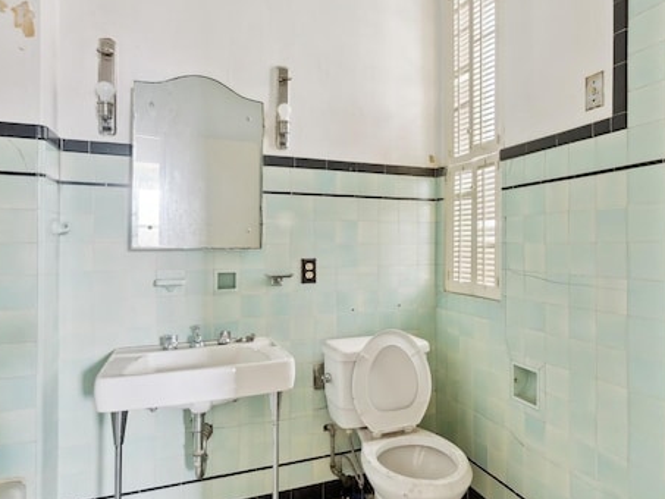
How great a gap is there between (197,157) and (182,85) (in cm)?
32

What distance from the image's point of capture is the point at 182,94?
2099mm

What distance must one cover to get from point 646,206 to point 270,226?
1533 millimetres

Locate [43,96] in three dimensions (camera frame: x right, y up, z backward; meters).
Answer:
(-1.05, 0.57, -1.81)

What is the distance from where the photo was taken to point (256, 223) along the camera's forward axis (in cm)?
221

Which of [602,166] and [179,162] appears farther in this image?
[179,162]

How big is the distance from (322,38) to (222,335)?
1495mm

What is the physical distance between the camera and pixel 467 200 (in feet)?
7.44

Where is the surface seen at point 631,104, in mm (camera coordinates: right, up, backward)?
(931, 449, -1356)

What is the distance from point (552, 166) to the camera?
1699 mm

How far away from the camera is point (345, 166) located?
7.74ft

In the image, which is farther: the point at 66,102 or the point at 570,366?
the point at 66,102

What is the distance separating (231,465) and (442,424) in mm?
1079

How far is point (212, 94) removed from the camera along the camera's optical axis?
2140 mm

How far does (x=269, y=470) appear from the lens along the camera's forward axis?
2.27 metres

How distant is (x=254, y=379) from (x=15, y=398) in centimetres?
82

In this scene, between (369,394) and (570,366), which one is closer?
(570,366)

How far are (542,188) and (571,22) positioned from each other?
1.99ft

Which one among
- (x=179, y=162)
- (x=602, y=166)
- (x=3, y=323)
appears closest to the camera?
(x=602, y=166)

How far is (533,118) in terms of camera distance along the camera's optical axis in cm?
179

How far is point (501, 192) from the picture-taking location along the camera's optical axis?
6.56 ft

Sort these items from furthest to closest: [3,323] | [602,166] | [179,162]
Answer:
1. [179,162]
2. [3,323]
3. [602,166]

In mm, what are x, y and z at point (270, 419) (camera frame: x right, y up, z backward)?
(-277, -786, -2256)
